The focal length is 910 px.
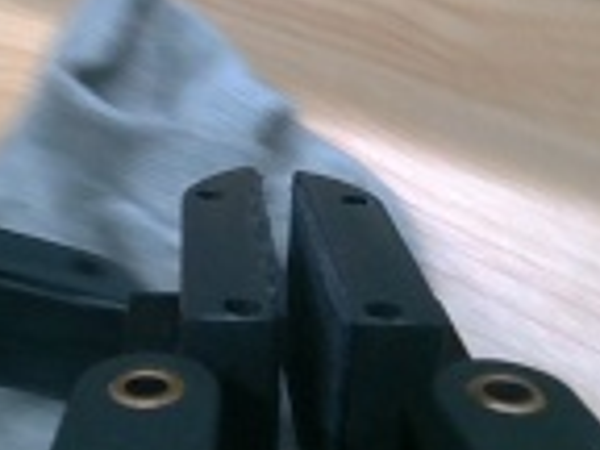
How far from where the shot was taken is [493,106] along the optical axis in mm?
164

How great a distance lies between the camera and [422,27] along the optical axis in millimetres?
179

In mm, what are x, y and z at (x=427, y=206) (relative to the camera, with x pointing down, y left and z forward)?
(-3, -21, 156)

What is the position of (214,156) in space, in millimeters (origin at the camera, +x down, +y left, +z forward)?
(-11, 14, 141)

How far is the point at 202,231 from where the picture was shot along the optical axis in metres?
0.086

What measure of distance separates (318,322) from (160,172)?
66mm

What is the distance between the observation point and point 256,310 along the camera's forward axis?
0.075m

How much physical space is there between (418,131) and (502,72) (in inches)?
0.75

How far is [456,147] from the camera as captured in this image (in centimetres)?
16.1

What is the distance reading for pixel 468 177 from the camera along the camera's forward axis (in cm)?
15.7

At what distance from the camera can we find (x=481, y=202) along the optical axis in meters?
0.154

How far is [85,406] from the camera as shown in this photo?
0.211ft

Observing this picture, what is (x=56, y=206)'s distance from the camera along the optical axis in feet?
0.462

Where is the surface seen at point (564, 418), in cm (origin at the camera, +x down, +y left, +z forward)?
(1.4, -1.9, 6.8)

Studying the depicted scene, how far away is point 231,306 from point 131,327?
1.5 centimetres

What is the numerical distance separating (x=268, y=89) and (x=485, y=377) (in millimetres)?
98

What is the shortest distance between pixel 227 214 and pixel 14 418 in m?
0.055
